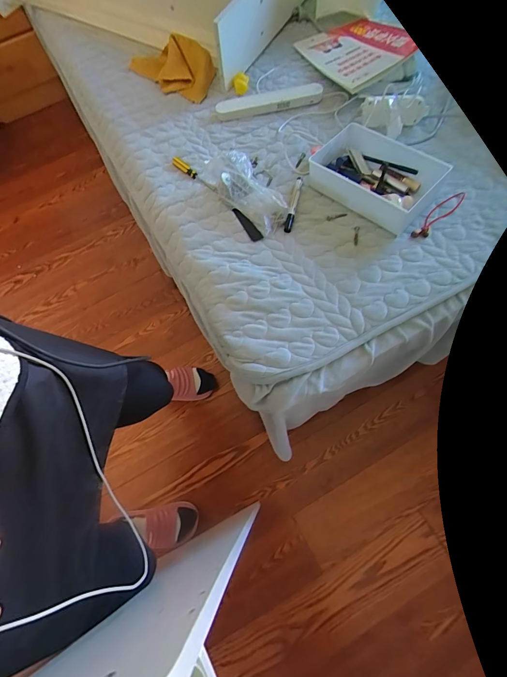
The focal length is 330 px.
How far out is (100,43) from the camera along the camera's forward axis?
954mm

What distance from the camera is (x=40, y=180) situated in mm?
1337

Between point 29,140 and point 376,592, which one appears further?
point 29,140

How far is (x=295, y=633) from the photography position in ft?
2.563

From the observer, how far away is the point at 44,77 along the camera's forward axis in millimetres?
1232

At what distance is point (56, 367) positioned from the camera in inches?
14.44

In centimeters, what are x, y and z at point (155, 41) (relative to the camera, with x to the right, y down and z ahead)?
(-27.0, -81.3, 90.0)

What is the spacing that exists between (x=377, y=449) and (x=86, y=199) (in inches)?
54.13

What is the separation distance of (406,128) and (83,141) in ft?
3.934

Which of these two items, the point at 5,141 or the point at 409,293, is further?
the point at 5,141

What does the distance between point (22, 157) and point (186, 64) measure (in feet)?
3.370

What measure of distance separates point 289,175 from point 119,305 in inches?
28.17

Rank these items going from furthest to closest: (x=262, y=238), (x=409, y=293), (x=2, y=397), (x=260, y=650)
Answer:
1. (x=260, y=650)
2. (x=262, y=238)
3. (x=409, y=293)
4. (x=2, y=397)

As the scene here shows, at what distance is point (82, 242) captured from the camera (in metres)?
1.225

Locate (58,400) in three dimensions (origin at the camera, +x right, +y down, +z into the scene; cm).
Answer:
(-21.8, 6.9, 36.8)

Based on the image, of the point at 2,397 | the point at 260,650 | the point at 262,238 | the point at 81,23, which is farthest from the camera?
the point at 81,23

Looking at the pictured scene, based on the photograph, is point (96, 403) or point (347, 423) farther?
point (347, 423)

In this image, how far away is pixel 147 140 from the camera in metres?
0.765

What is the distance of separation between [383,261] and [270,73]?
2.071 feet

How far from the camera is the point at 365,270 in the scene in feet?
1.949

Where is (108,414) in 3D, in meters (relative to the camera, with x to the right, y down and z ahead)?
(-0.189, 0.099, 0.427)

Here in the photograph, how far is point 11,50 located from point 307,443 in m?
1.723

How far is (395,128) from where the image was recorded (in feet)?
2.414
